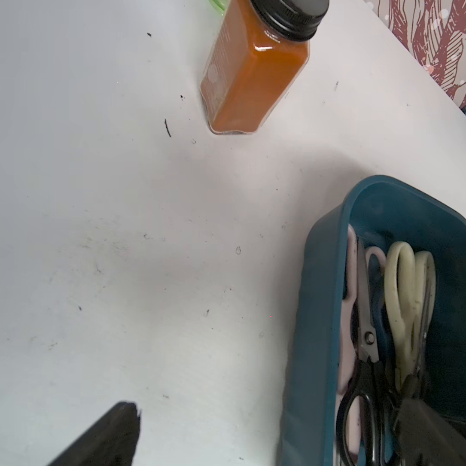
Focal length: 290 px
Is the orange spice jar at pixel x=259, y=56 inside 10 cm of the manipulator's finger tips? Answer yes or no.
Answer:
No
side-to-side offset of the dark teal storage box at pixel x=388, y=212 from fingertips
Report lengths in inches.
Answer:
3.9 in right
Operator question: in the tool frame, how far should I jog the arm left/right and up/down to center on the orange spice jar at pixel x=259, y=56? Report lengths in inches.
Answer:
0.2 in left and 4.1 in up
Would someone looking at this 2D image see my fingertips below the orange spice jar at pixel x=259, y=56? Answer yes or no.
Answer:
Yes
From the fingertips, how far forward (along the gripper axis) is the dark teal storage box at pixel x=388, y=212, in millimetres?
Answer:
169 mm
